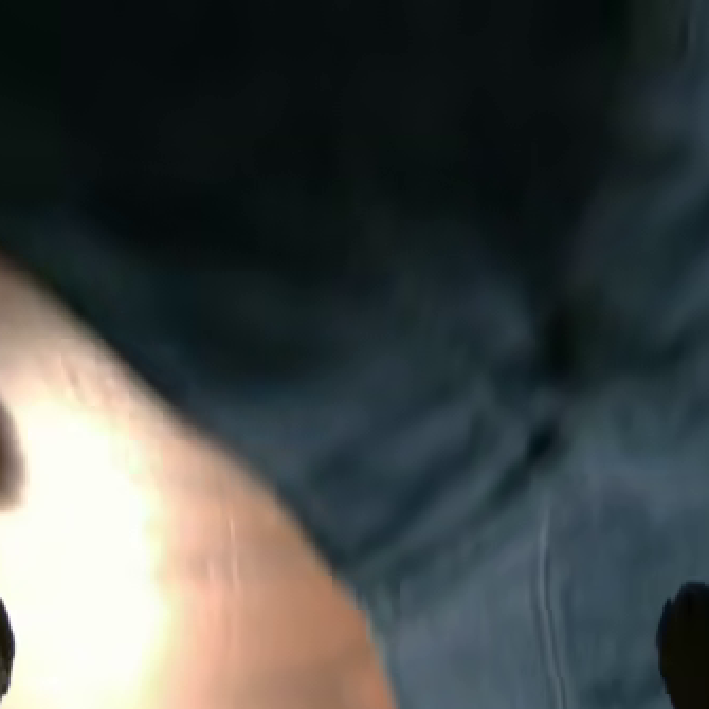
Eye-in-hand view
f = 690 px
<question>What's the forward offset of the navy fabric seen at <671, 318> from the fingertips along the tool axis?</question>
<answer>~6.5 cm</answer>
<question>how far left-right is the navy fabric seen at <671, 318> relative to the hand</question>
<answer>Right by 7.2 cm</answer>
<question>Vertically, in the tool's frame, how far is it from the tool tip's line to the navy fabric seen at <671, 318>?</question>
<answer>Up by 2.1 cm</answer>
